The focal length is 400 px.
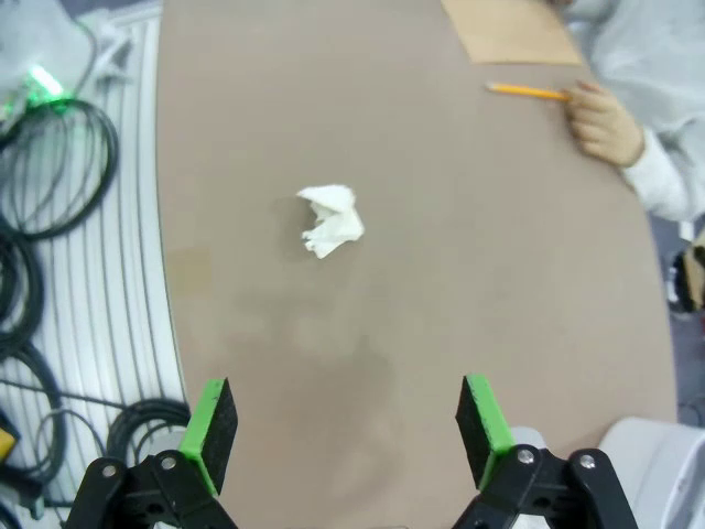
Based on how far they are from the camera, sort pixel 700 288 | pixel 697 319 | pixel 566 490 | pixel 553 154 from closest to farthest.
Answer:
pixel 566 490
pixel 553 154
pixel 700 288
pixel 697 319

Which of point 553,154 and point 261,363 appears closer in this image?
point 261,363

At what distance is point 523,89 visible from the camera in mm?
435

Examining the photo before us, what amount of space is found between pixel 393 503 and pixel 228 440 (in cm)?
29.1

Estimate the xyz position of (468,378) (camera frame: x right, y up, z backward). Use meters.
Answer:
(0.038, -0.035, -0.126)

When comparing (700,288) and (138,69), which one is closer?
(138,69)

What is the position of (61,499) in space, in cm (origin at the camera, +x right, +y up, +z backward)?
(-42.2, -32.6, -39.5)

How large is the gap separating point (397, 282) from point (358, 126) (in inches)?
6.50

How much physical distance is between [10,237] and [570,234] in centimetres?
74.0

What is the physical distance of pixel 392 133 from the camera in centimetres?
39.9

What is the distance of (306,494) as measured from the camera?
0.331 m

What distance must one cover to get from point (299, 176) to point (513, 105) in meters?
0.278

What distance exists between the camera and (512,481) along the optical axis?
0.081 m

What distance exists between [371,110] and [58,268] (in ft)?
1.517

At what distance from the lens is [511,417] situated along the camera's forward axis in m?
0.374

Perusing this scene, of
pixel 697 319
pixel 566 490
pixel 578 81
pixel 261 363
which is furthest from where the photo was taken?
pixel 697 319

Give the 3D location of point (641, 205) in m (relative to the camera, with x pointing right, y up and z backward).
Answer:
(0.398, 0.094, -0.450)

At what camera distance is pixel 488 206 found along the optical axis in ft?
1.325

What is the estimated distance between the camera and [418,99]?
1.352 feet

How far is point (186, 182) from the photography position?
1.174ft

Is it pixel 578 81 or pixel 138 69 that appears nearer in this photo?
pixel 578 81

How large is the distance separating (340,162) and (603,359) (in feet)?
1.223

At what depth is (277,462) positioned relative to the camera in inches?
13.08
